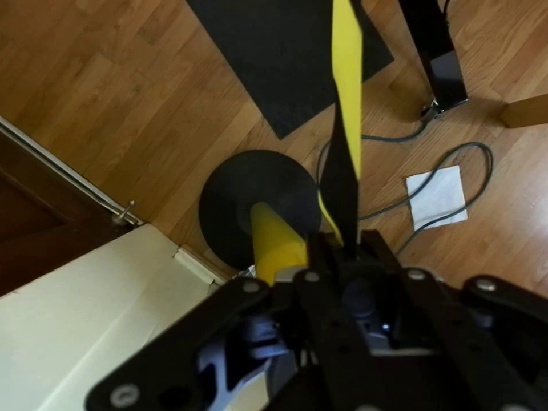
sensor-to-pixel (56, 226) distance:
86.4 cm
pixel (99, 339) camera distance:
54.7 cm
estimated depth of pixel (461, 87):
110.4 cm
